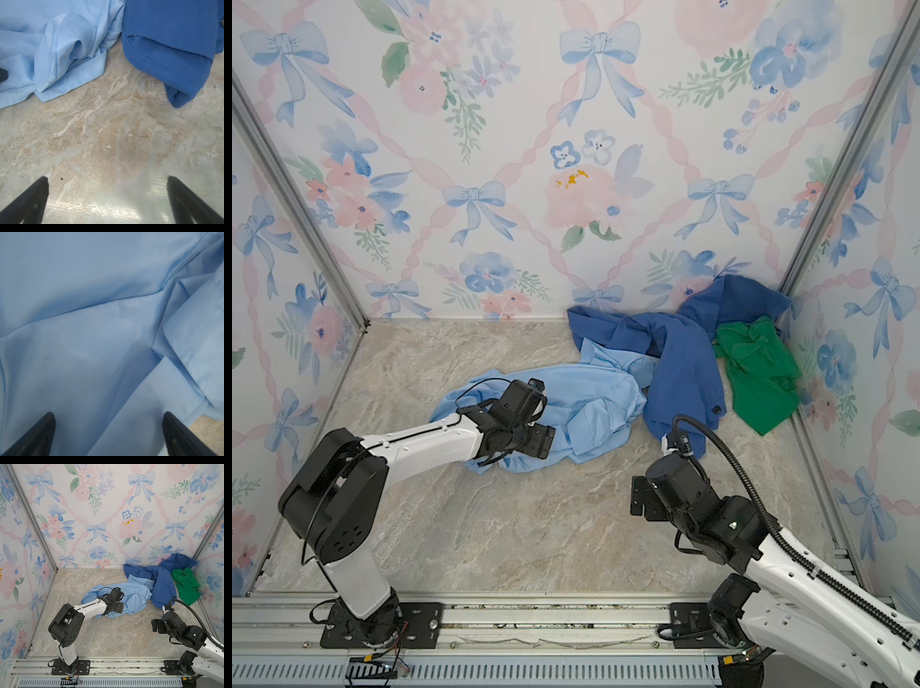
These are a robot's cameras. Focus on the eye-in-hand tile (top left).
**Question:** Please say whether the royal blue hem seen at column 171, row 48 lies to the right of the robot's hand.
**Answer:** Yes.

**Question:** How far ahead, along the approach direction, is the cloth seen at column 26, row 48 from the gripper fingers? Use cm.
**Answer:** It's 23.0 centimetres.

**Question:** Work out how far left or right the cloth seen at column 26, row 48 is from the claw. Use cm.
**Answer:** That's 17.2 centimetres left.

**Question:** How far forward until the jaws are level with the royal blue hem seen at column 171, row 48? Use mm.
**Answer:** About 130 millimetres, forward only.

